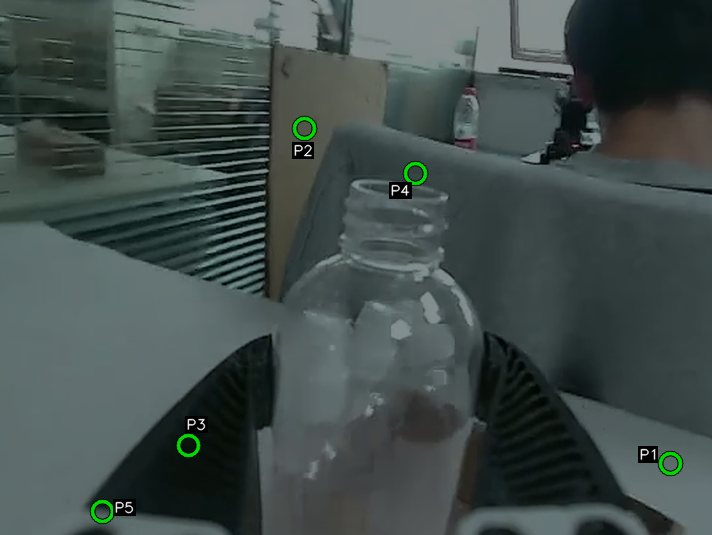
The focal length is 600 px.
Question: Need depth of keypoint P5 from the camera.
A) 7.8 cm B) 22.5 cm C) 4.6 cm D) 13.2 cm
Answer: A

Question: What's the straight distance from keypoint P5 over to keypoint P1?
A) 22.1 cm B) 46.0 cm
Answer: B

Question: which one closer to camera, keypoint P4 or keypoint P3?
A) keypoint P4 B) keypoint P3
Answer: B

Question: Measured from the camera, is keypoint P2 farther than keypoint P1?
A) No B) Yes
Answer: B

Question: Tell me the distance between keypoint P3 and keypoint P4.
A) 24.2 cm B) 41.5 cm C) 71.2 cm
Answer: B

